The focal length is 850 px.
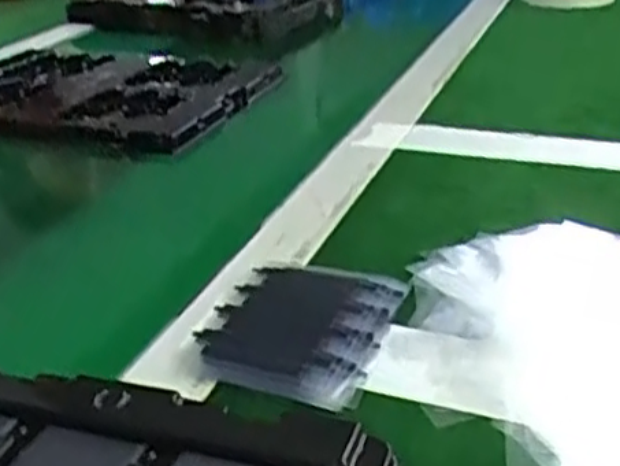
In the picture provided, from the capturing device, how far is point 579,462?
0.310 meters

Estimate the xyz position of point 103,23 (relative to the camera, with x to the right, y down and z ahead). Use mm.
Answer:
(-227, -229, 925)

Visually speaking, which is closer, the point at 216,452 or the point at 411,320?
the point at 216,452

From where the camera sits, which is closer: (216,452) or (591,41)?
(216,452)

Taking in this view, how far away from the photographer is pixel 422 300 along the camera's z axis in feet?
1.335

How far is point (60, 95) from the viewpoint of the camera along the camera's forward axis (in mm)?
710

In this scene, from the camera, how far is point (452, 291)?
40.8cm

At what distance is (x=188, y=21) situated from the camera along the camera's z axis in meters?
0.924

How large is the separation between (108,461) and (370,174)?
0.295 meters

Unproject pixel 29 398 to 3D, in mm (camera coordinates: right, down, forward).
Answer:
(-111, 65, 332)

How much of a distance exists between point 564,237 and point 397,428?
17.1cm

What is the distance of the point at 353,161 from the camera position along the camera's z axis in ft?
1.893

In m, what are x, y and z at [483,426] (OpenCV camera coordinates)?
(0.066, 0.074, 0.328)

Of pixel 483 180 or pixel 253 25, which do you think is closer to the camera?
pixel 483 180

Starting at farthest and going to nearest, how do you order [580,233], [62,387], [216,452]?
1. [580,233]
2. [62,387]
3. [216,452]

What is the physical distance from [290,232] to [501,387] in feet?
0.547

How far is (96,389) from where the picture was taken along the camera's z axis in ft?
1.099

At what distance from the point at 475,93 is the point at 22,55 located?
0.439m

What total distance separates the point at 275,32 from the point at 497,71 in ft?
1.166

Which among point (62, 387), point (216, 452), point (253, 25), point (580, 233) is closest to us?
point (216, 452)

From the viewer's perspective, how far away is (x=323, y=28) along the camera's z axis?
1.011 metres

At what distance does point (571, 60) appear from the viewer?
707mm
